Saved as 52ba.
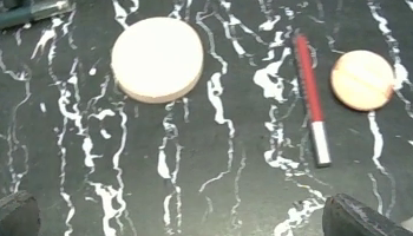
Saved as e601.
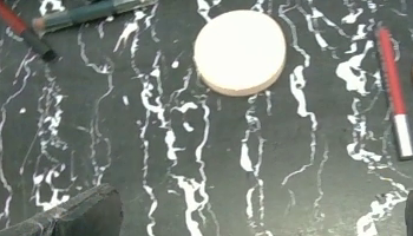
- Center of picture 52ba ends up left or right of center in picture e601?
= right
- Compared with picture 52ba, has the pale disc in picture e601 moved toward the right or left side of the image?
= right
